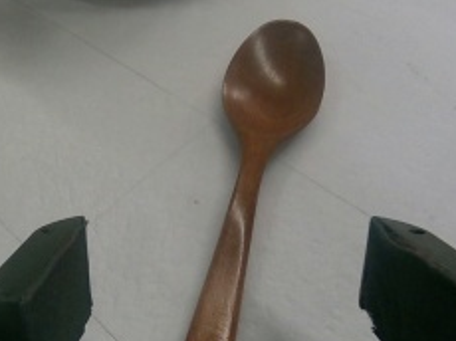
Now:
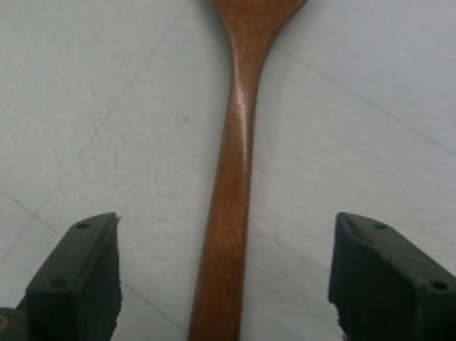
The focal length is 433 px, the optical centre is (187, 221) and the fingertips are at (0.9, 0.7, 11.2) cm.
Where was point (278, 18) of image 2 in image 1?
[282, 134]
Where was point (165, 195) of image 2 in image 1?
[168, 259]
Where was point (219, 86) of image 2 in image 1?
[227, 180]
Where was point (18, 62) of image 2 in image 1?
[63, 145]
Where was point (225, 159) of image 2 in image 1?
[226, 229]
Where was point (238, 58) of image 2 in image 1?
[246, 156]
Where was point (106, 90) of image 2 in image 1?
[131, 173]
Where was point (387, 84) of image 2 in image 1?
[372, 196]
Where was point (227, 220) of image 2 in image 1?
[223, 279]
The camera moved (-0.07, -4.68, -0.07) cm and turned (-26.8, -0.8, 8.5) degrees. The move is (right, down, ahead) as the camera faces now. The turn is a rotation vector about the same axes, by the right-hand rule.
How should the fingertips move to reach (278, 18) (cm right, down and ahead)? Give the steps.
Match in image 1: (282, 134)
Lens distortion: small
With the camera's turn undone = (282, 134) rotated by (26.8, 0.8, -8.5) degrees = (278, -139)
Disparity in y = -139 - 18 = -157 px
Pixels from centre = -139 - 221 = -360 px
Depth = (focal length * move down - pixels from centre * move ahead) / disparity = (433 * (-4.68) - (-360) * (-0.07)) / (-157) = (-2026.44 - 25.2) / (-157) = -2051.64 / (-157) = 13.1 cm
Right of the camera = (x - centre x) * depth / focal length = (278 - 187) * 13.1 / 433 = 2.8 cm
Down from the camera = (y - centre y) * depth / focal length = (18 - 221) * 13.1 / 433 = -6.1 cm
Offset = (right, down, depth) - fingertips = (2.8, -6.1, 13.1) - (0.9, 0.7, 11.2) = (1.9, -6.8, 1.9) cm
Is that point where the fingertips would close? no
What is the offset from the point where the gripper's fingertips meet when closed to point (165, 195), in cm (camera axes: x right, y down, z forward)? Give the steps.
Match in image 1: (168, 259)
Lens distortion: small
With the camera's turn undone = (168, 259) rotated by (26.8, 0.8, -8.5) degrees = (163, 51)
Disparity in y = 51 - 195 = -144 px
Pixels from centre = 51 - 221 = -170 px
Depth = (focal length * move down - pixels from centre * move ahead) / disparity = (433 * (-4.68) - (-170) * (-0.07)) / (-144) = (-2026.44 - 11.9) / (-144) = -2038.34 / (-144) = 14.2 cm
Right of the camera = (x - centre x) * depth / focal length = (165 - 187) * 14.2 / 433 = -0.7 cm
Down from the camera = (y - centre y) * depth / focal length = (195 - 221) * 14.2 / 433 = -0.9 cm
Offset = (right, down, depth) - fingertips = (-0.7, -0.9, 14.2) - (0.9, 0.7, 11.2) = (-1.6, -1.6, 3.0) cm
Is that point where the fingertips would close? no
